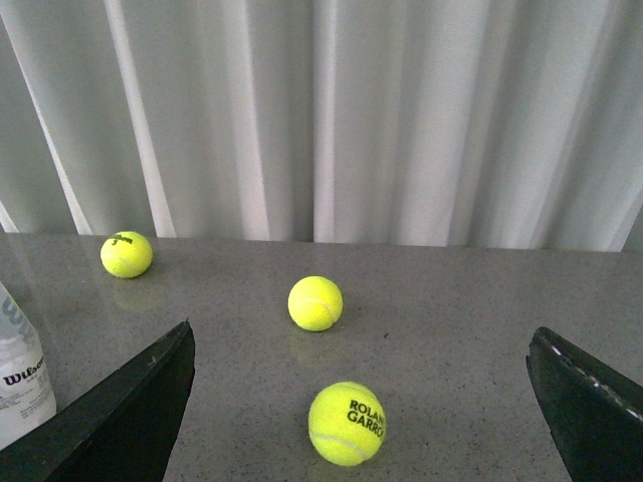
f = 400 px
the spot at (205, 280) or the spot at (71, 213) nearer camera = spot at (205, 280)
the spot at (211, 150) or the spot at (340, 378) nearer camera = spot at (340, 378)
the spot at (392, 392) or the spot at (11, 264) nearer camera = spot at (392, 392)
the spot at (482, 279) depth (mm) = 613
